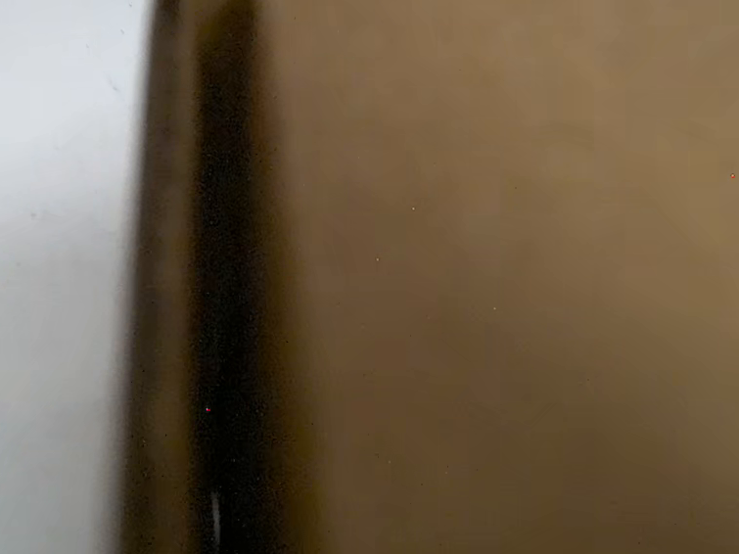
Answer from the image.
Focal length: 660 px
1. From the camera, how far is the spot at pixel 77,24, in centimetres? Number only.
28.8
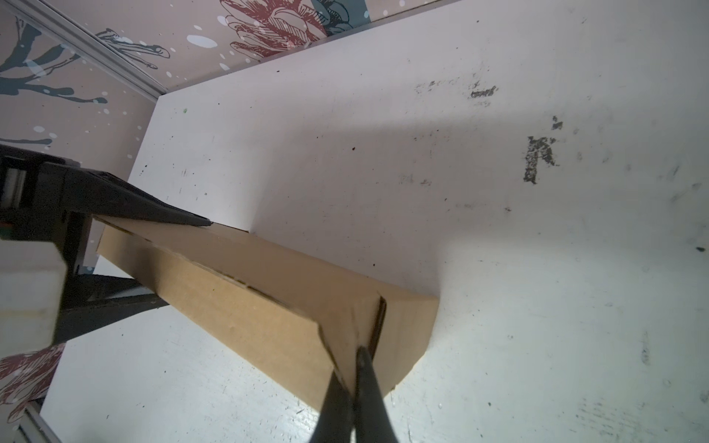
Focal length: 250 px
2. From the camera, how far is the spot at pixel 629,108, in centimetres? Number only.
22.0
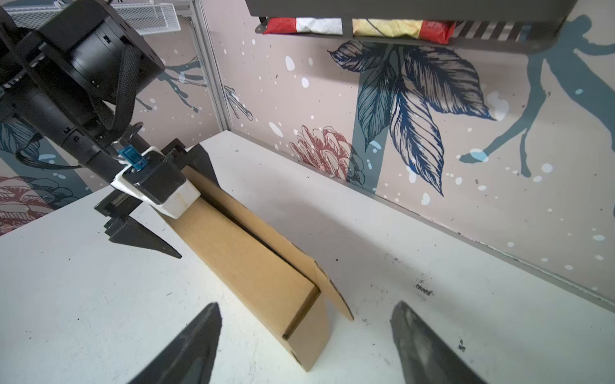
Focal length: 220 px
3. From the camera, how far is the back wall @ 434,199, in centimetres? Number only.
47.7
